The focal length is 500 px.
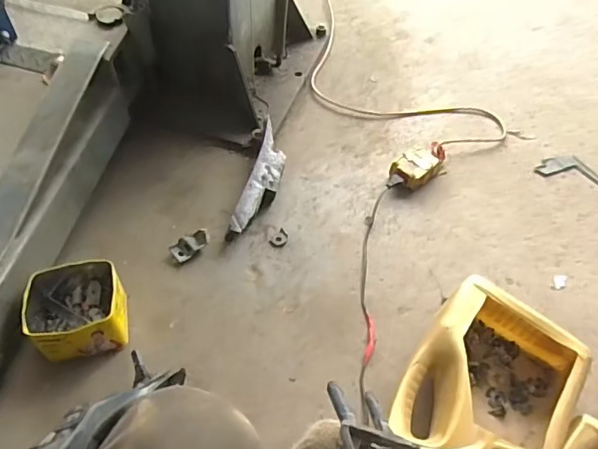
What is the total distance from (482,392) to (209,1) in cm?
87.3

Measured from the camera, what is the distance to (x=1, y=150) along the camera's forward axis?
1.07 metres

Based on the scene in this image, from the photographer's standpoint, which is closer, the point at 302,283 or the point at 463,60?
the point at 302,283

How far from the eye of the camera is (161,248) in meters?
0.92

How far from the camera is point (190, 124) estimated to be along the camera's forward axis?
1093 millimetres

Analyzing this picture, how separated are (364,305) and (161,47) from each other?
684 mm

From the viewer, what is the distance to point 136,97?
1081mm

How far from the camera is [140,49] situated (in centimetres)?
105.4

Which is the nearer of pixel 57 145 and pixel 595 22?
pixel 57 145

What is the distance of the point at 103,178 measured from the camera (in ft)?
3.25

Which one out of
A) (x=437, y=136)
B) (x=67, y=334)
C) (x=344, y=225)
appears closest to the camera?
(x=67, y=334)

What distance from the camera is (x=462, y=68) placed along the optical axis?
129.4 cm

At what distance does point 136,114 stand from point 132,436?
3.010 feet

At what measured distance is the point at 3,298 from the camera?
736 millimetres

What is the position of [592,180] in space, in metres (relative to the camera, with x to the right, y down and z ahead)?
(0.608, -0.092, 1.069)

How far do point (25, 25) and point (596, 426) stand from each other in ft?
5.05

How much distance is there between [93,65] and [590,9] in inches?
55.28

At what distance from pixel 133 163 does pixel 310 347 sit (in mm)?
537

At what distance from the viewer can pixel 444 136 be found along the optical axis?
1.15 m

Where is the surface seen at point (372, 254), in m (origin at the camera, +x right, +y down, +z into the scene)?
(0.133, 0.055, 0.929)

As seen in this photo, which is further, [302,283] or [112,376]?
[302,283]

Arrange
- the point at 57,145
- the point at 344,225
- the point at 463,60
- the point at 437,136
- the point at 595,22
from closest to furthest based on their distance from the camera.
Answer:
the point at 57,145 → the point at 344,225 → the point at 437,136 → the point at 463,60 → the point at 595,22

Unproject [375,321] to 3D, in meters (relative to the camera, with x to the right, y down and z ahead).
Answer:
(0.127, 0.162, 0.846)
